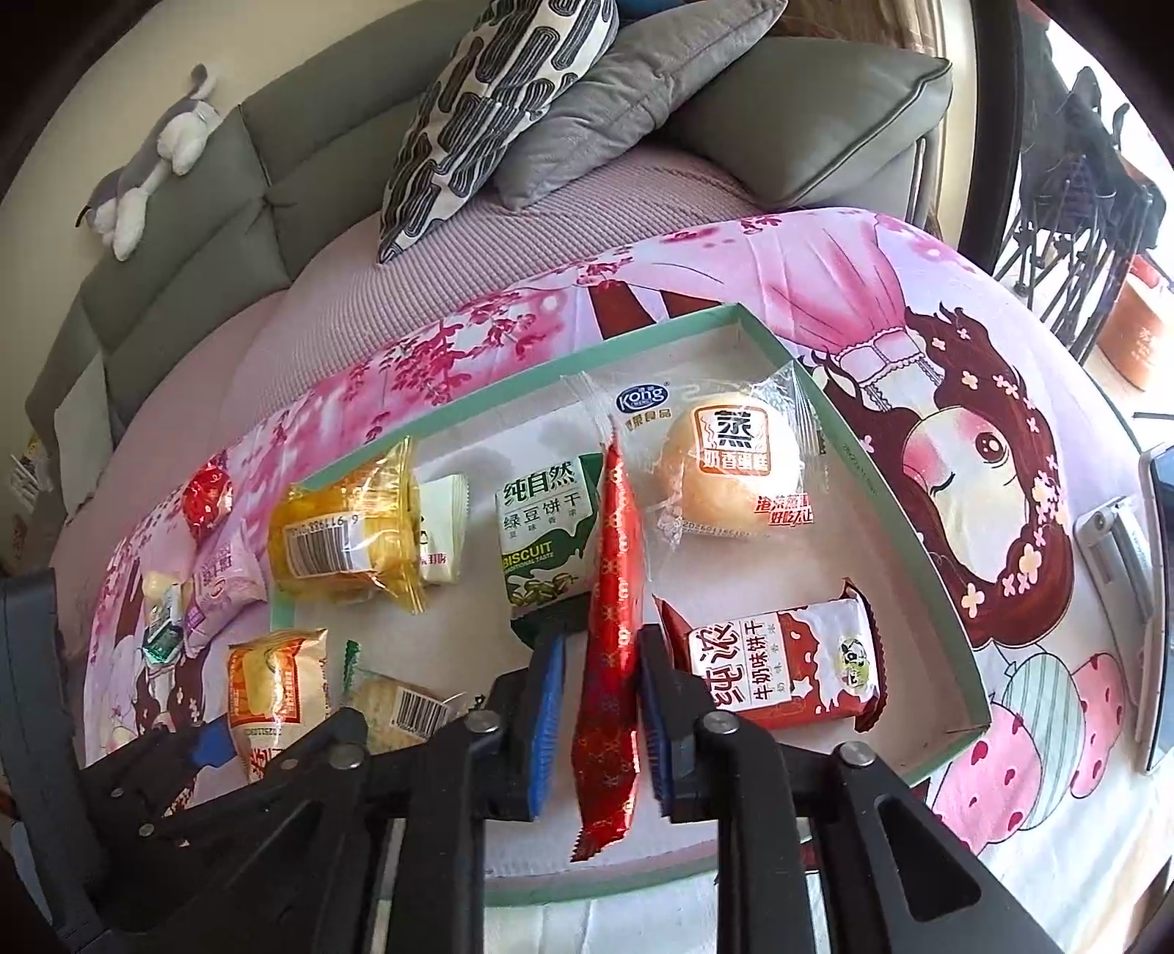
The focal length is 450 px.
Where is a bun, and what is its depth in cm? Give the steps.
Pixel: (734, 470)
Endpoints: (723, 533), (734, 393)
Apparent size = sqrt((734 - 723)**2 + (533 - 393)**2) = 140 px
Real size ~ 5.1 cm
Depth = focal length * real size / apparent size = 450 * 5.1 / 140 = 16.4 cm
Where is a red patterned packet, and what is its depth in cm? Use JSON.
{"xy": [607, 644], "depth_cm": 10.7}
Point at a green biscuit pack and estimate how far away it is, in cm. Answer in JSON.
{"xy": [546, 543], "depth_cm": 17.4}
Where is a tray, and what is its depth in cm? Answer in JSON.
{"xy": [910, 543], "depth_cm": 13.8}
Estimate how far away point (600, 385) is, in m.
0.241
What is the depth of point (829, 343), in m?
0.222
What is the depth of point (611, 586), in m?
0.115
